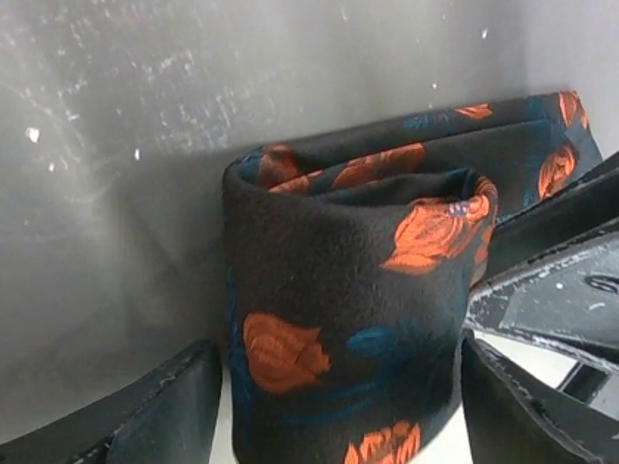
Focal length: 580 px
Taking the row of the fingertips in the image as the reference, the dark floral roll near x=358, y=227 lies above it.
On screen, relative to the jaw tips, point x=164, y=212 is higher.
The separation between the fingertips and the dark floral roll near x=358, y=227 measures 4.6 cm.
